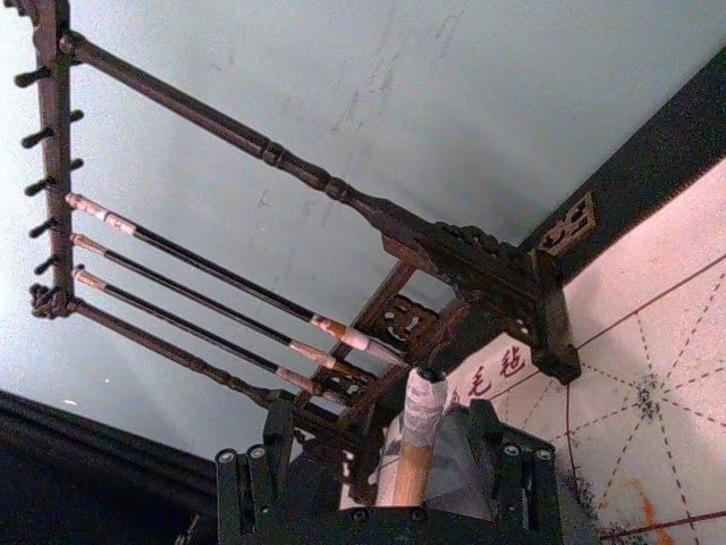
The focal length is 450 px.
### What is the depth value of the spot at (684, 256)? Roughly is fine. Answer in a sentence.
It's roughly 0.21 meters from the lens.

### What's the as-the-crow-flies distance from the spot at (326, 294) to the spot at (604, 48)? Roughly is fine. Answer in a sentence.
The distance is about 0.34 meters.

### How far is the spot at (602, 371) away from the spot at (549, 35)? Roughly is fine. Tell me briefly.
0.21 meters

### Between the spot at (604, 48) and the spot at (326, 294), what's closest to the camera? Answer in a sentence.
Pretty sure it's the spot at (604, 48).

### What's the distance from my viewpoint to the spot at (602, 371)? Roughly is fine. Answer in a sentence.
I'd estimate 0.23 meters.

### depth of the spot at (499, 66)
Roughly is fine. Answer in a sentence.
Its depth is about 0.30 meters.

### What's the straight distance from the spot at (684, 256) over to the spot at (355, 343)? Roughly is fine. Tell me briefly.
Close to 0.20 meters.

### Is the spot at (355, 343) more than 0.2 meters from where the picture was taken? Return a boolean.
true

